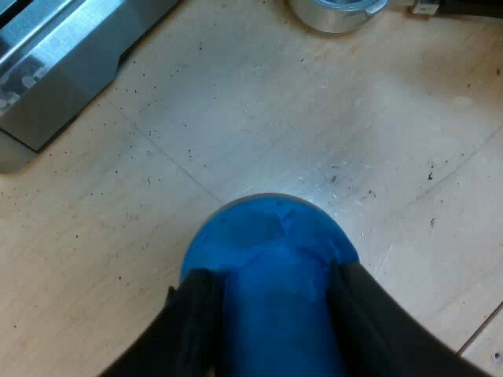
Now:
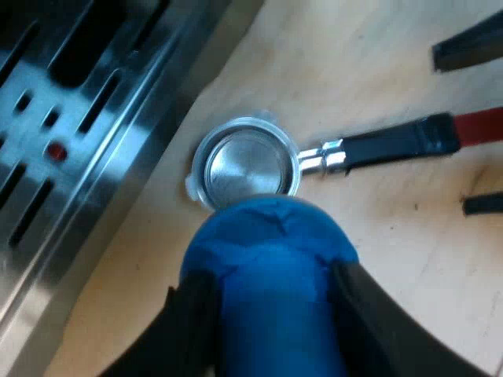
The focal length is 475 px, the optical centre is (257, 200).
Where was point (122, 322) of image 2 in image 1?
[174, 102]
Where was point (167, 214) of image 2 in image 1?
[244, 12]
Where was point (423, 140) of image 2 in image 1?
out of view
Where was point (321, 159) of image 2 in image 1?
out of view
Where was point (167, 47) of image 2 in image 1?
out of view
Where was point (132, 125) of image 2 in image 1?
out of view
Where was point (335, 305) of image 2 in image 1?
on the gripper
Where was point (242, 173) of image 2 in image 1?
out of view
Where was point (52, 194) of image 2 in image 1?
out of view
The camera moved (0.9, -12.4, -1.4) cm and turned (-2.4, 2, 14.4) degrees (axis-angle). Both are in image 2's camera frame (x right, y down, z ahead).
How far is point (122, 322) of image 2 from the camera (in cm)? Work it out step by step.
Same point in image 1: (174, 102)
Lens distortion: small
Without the rotation = (174, 102) rotated by (2.4, -2, -14.4) degrees = (131, 107)
Disparity in y = 107 - 322 = -215 px
Pixels from centre = 107 - 200 = -93 px
Depth = (focal length * move down - pixels from centre * move ahead) / disparity = (475 * (-12.4) - (-93) * (-1.4)) / (-215) = (-5890 - 130.2) / (-215) = -6020.2 / (-215) = 28.0 cm
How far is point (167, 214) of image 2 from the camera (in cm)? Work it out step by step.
Same point in image 1: (244, 12)
Lens distortion: small
Without the rotation = (244, 12) rotated by (2.4, -2, -14.4) degrees = (177, 0)
Disparity in y = 0 - 214 = -214 px
Pixels from centre = 0 - 200 = -200 px
Depth = (focal length * move down - pixels from centre * move ahead) / disparity = (475 * (-12.4) - (-200) * (-1.4)) / (-214) = (-5890 - 280) / (-214) = -6170 / (-214) = 28.8 cm
